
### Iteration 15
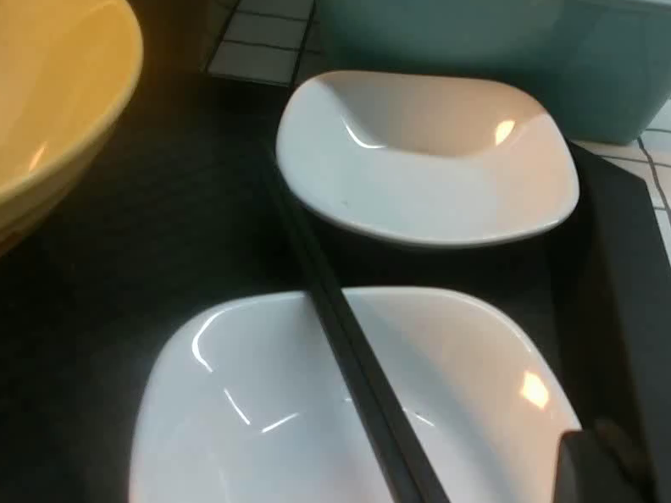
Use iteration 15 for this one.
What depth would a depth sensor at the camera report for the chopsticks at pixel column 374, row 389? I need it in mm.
217 millimeters

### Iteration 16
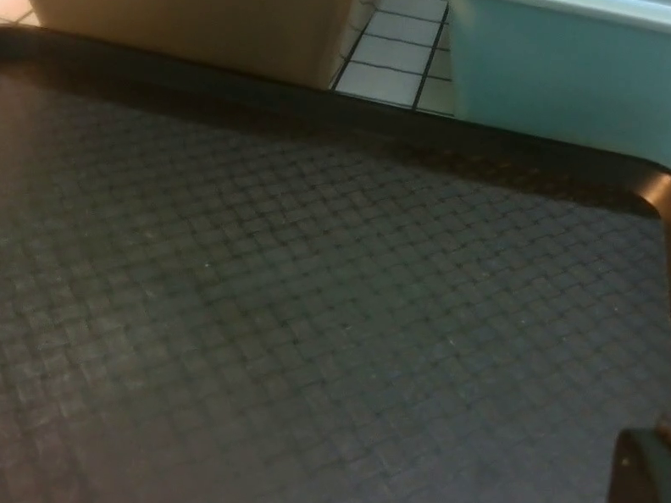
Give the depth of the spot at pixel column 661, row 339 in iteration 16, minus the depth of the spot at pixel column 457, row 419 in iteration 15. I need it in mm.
50 millimeters
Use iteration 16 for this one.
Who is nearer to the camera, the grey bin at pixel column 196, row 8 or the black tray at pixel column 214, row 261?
the black tray
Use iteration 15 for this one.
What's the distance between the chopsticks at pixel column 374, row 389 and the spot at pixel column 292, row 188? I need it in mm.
103 millimeters
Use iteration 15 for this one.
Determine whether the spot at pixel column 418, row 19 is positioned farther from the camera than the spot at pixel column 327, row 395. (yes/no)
yes
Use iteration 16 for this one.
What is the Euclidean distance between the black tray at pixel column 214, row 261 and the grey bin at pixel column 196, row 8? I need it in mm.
151 millimeters
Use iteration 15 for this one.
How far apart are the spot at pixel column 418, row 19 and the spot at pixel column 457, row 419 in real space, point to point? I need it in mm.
185 millimeters
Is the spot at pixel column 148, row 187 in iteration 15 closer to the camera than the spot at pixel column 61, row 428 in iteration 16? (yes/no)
no
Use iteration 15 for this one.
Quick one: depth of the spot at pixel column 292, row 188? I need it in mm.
294 millimeters
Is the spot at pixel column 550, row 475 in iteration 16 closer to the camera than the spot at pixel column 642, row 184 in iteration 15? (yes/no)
yes
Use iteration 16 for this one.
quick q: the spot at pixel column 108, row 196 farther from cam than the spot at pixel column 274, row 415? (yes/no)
yes
